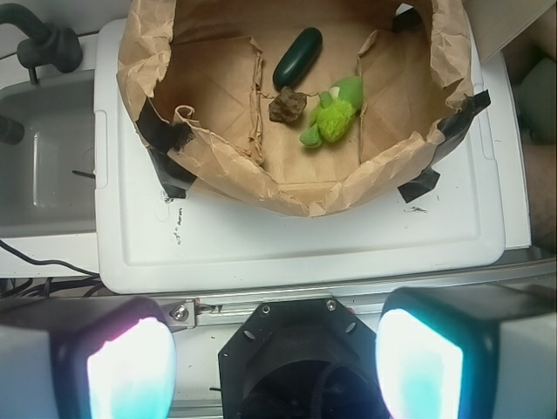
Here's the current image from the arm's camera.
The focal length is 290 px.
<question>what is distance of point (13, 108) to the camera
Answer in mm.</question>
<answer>Point (13, 108) sits about 338 millimeters away.</answer>
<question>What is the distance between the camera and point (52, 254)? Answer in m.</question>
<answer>Looks like 0.310 meters.</answer>
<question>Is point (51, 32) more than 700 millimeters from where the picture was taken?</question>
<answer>no</answer>
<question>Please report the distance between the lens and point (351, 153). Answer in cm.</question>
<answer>It's roughly 29.4 centimeters from the lens.</answer>
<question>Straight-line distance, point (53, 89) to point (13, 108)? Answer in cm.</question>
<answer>My estimate is 6.8 centimeters.</answer>
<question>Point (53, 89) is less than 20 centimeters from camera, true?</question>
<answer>no</answer>
